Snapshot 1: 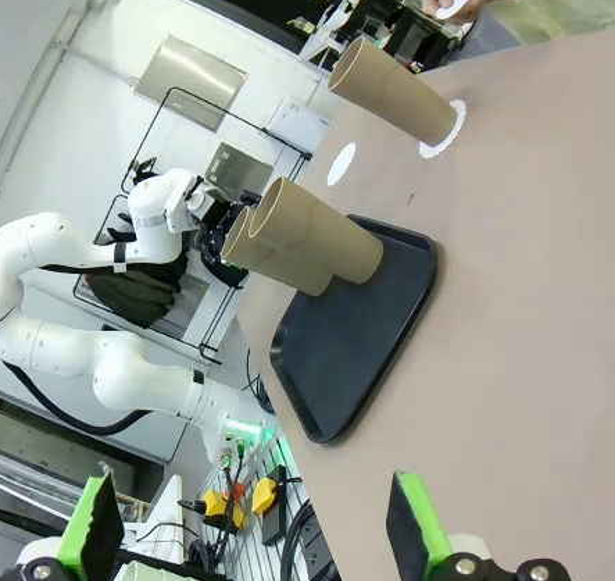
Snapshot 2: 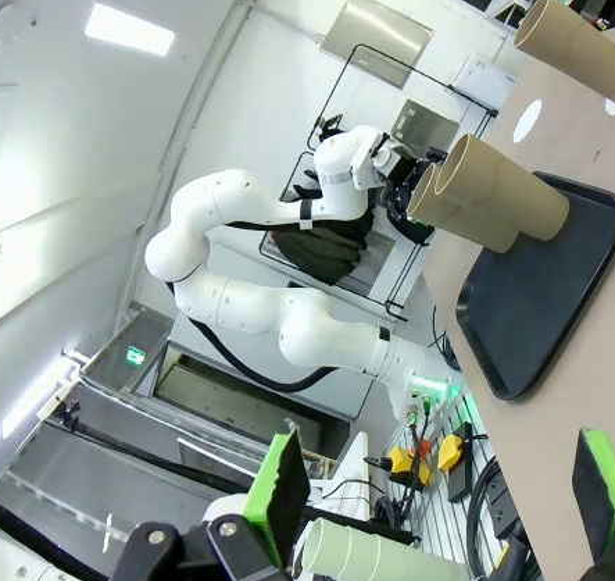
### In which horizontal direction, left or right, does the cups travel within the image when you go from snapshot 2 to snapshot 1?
left

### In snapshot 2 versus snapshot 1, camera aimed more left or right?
left

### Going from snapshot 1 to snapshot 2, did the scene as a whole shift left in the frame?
no

